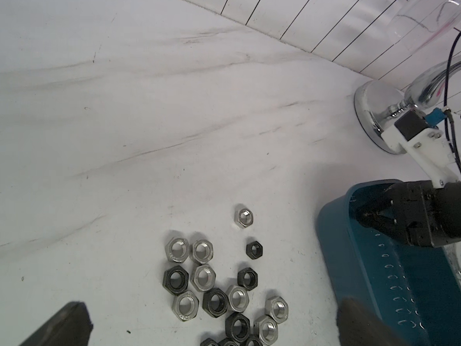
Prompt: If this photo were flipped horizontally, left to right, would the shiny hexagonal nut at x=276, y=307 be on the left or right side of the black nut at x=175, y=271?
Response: Left.

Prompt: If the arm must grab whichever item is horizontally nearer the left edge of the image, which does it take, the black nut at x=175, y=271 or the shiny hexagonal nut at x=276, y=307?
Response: The black nut.

